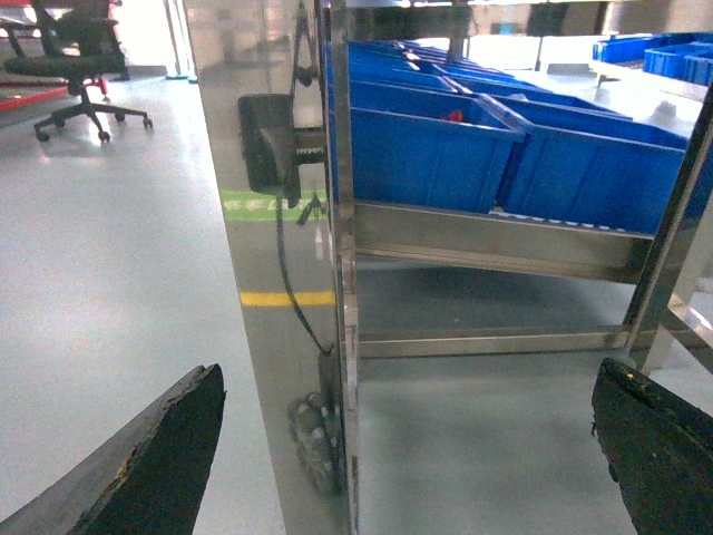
Input: Could you estimate how far the point at (686,194) is from the camera? Report lengths in centimeters. Number only.
Output: 73.4
Input: the point at (626,221) further from lens than the point at (98,496)
Reply YES or NO.
Output: YES
Input: Could you check which is nearer to the camera, the point at (666,322) or the point at (462,101)?
Output: point at (666,322)
